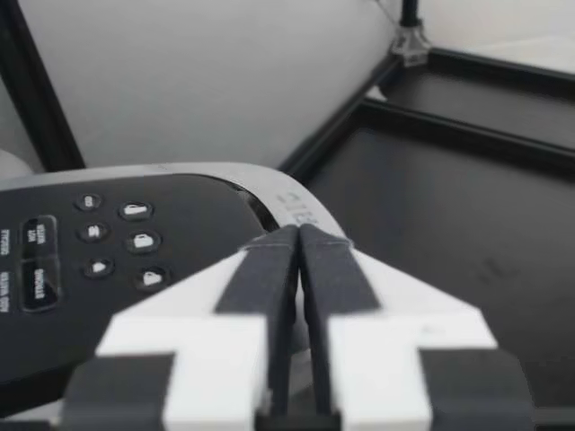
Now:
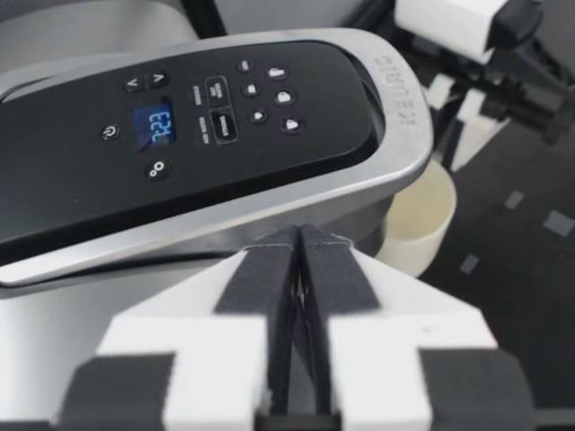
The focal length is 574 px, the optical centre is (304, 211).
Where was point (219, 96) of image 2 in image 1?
[41, 242]
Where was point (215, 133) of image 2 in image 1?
[22, 295]
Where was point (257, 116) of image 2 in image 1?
[97, 267]
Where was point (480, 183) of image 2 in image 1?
hidden
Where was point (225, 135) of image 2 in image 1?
[39, 297]
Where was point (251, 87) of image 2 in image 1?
[93, 229]
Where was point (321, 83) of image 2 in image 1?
[200, 223]
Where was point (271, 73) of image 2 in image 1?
[127, 210]
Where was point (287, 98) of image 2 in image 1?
[149, 242]
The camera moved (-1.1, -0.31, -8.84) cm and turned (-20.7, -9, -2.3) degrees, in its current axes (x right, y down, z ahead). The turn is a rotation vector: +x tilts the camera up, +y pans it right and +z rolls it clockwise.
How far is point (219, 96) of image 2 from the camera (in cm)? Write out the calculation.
Same point in image 1: (41, 242)
Lens distortion: small
Corrected for the turn = (41, 242) rotated by (20.7, 9, 2.3) degrees = (138, 24)
Shift in x = 138 − 219 = -81 px
Pixels from centre = 138 − 304 = -166 px
Depth = (focal length × move right − pixels from centre × move ahead) / shift = (574 × (-1.1) − (-166) × (-8.84)) / (-81) = (-631.4 − 1467.44) / (-81) = -2098.84 / (-81) = 25.9 cm
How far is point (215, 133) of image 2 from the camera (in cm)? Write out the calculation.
Same point in image 1: (22, 295)
Lens distortion: small
Corrected for the turn = (22, 295) rotated by (20.7, 9, 2.3) degrees = (125, 77)
Shift in x = 125 − 215 = -90 px
Pixels from centre = 125 − 304 = -179 px
Depth = (focal length × move right − pixels from centre × move ahead) / shift = (574 × (-1.1) − (-179) × (-8.84)) / (-90) = (-631.4 − 1582.36) / (-90) = -2213.76 / (-90) = 24.6 cm
